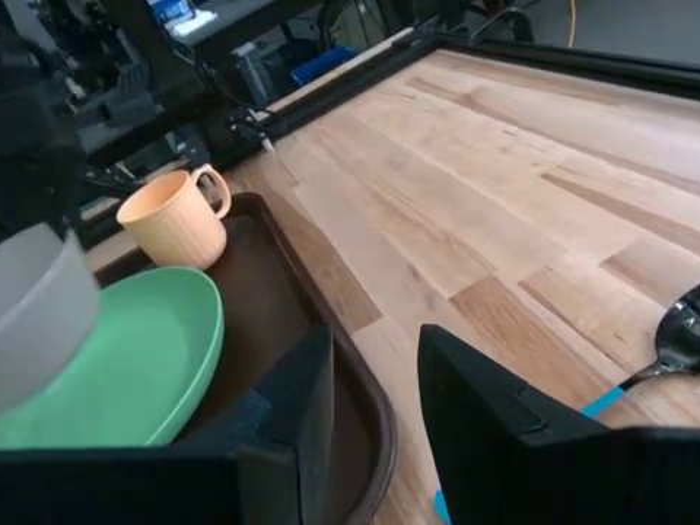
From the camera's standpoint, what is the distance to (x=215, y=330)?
0.357 m

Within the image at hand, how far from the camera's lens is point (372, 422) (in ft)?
0.928

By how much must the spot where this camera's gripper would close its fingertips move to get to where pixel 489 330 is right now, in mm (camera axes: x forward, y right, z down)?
(205, 86, 26)

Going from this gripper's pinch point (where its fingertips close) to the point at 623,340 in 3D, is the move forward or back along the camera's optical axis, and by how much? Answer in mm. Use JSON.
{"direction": "forward", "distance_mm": 165}

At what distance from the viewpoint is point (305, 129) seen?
2.371ft

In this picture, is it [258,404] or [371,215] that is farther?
[371,215]

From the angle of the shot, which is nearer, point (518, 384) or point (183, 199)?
point (518, 384)

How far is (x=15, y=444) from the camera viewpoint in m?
0.396

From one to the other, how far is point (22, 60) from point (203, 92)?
396 mm

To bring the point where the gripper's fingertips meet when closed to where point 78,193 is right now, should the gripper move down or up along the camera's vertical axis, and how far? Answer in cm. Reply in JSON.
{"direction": "up", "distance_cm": 7.1}

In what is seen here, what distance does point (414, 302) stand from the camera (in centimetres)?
35.9

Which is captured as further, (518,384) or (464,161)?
(464,161)

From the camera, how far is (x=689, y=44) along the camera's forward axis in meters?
2.285

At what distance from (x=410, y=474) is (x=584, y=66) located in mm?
462

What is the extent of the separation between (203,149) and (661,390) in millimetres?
653

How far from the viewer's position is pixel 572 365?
27.5cm

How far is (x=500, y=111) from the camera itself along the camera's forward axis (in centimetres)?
52.7

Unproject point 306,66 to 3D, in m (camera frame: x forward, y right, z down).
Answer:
(3.551, -0.329, -1.483)

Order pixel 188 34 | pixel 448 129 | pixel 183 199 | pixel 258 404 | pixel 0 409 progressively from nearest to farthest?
pixel 258 404 → pixel 0 409 → pixel 183 199 → pixel 448 129 → pixel 188 34

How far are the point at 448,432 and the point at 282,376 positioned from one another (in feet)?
0.101

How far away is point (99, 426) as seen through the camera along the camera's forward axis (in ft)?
1.244

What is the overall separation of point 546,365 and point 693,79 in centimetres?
30.4

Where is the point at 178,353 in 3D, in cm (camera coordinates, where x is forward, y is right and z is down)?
(40.9, -15.2, 8.1)

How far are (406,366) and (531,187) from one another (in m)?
0.199

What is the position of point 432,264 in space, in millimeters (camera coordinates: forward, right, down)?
(383, 66, 2)

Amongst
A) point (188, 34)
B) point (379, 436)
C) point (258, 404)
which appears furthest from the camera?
point (188, 34)

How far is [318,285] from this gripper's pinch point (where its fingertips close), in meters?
0.312
